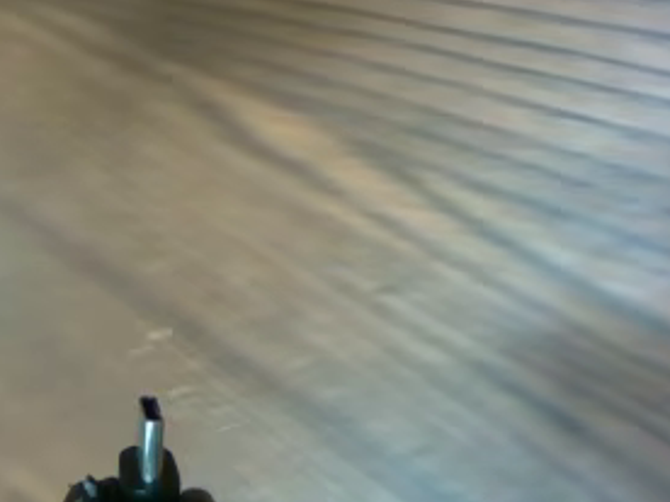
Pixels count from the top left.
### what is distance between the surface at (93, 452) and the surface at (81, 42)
14.6 cm.

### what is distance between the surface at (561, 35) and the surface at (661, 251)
5.4 cm.

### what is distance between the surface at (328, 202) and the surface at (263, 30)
5.6 cm.

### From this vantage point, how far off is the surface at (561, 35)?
19.9 cm.

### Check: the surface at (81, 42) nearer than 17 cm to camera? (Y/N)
N.

